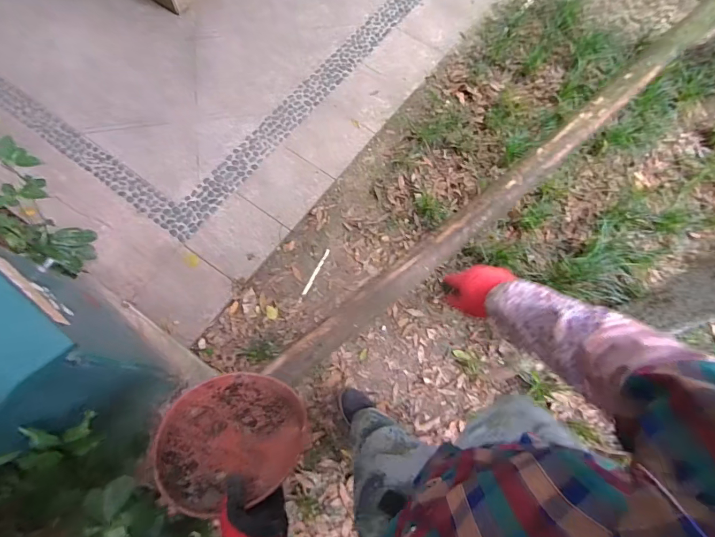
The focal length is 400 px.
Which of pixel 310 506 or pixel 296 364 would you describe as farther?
pixel 310 506

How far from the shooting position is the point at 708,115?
1999 millimetres

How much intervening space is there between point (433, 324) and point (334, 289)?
1.343 feet

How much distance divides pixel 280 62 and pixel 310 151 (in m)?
0.528

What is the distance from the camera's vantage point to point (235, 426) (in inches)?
26.86

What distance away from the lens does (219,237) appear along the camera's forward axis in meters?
1.642

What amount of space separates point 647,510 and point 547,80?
2.206 m

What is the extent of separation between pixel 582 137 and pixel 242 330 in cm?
129.2

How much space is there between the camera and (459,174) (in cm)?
171.0

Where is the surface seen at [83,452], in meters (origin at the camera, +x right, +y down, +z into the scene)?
(-0.613, 0.411, 0.885)

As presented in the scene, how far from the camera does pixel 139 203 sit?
166.1 cm

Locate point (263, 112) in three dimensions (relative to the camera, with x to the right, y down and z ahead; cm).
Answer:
(-44.5, -73.3, 186.5)

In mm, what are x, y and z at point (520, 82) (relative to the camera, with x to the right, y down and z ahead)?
(792, -904, 1928)

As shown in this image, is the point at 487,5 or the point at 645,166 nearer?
the point at 645,166

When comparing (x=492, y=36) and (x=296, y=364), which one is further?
(x=492, y=36)

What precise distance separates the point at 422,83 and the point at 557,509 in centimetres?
200.1

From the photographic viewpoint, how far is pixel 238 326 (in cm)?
153.1

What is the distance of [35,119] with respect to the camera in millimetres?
1780

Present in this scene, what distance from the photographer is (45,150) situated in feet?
5.556

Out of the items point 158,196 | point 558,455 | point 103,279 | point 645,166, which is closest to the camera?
point 558,455

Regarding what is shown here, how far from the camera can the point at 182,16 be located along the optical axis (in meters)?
2.048

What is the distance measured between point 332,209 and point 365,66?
2.752 ft

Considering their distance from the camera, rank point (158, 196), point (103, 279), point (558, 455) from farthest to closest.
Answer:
1. point (158, 196)
2. point (103, 279)
3. point (558, 455)
